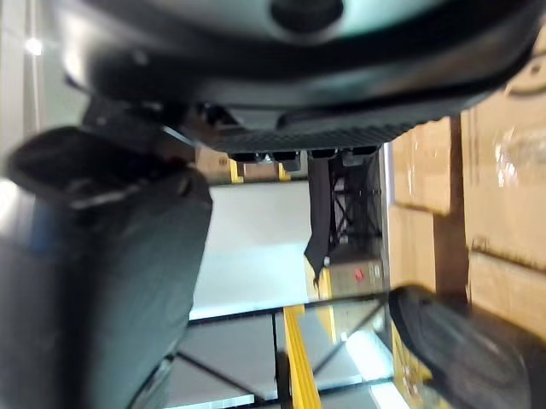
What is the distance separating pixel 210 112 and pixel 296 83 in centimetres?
2.6

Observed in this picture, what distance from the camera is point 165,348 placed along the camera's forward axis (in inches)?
2.71

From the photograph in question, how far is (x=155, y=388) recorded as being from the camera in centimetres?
7.0

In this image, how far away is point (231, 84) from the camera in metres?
0.051

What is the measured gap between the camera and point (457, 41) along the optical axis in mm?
43

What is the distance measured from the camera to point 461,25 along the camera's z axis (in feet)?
0.135

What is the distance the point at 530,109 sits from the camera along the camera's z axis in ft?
0.899

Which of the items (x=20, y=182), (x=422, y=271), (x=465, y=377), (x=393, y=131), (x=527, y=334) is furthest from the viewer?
(x=422, y=271)

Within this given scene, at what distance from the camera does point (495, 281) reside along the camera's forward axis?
331 millimetres

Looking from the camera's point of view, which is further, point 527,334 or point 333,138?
point 527,334

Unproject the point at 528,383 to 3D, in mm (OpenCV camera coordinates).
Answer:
(270, 187, 269)

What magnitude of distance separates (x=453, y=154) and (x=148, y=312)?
1.460 feet

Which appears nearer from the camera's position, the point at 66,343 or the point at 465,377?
the point at 66,343

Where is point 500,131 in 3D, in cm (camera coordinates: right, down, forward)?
(27.0, -9.5, 31.2)

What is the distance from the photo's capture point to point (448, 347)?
0.378 meters

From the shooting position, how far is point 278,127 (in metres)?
0.068

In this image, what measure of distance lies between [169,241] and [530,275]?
39.1 cm

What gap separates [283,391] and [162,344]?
1.017m

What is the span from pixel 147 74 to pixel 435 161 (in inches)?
18.04

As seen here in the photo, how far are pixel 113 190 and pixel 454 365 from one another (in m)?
0.488

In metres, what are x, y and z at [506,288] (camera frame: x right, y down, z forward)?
(0.281, 0.097, 0.316)

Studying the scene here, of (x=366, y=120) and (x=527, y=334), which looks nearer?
(x=366, y=120)

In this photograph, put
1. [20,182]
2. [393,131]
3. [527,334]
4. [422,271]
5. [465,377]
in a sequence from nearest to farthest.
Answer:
[20,182] < [393,131] < [527,334] < [465,377] < [422,271]
